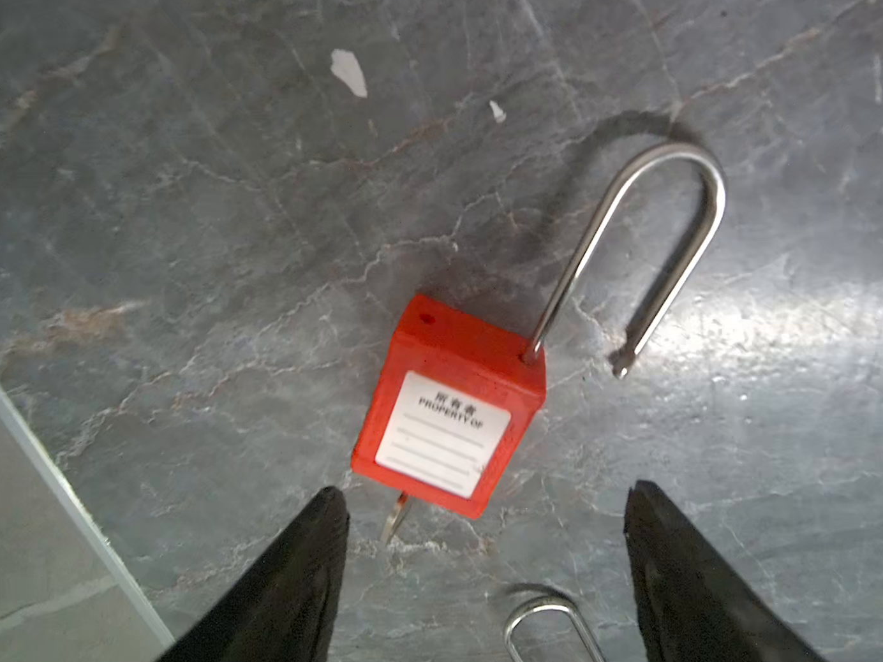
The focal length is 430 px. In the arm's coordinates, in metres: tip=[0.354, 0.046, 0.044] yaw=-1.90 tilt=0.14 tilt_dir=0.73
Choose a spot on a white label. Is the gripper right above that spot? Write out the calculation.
White label: pixel (446, 430)
Going straight down, the gripper lands at: (490, 456)
Error right in the picture ≈ -0.011 m
Error up in the picture ≈ 0.007 m
Picture right, in the arm's axes = (cos(yaw), sin(yaw)) = (cos(-1.90), sin(-1.90)) = (-0.323, -0.946)
Picture up, in the arm's axes = (-sin(yaw), cos(yaw)) = (0.946, -0.323)
Move = error right · picture right + error up · picture up = -0.011 · (-0.323, -0.946) + 0.007 · (0.946, -0.323) = (0.010, 0.008) m
New position = tip + move = (0.354, 0.046) + (0.010, 0.008) = (0.364, 0.054) m
Distance to move = √(0.010² + 0.008²) = 0.013 m
Lined up (within 0.02 m)? 0.013 < 0.02, so yes
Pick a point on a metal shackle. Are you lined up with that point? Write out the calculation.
Metal shackle: pixel (672, 151)
Going straight down, the gripper lands at: (490, 456)
Error right in the picture ≈ 0.038 m
Error up in the picture ≈ 0.069 m
Picture right, in the arm's axes = (cos(yaw), sin(yaw)) = (cos(-1.90), sin(-1.90)) = (-0.323, -0.946)
Picture up, in the arm's axes = (-sin(yaw), cos(yaw)) = (0.946, -0.323)
Move = error right · picture right + error up · picture up = 0.038 · (-0.323, -0.946) + 0.069 · (0.946, -0.323) = (0.053, -0.058) m
New position = tip + move = (0.354, 0.046) + (0.053, -0.058) = (0.407, -0.012) m
Distance to move = √(0.053² + (-0.058)²) = 0.079 m
Lined up (within 0.02 m)? 0.079 ≥ 0.02, so no
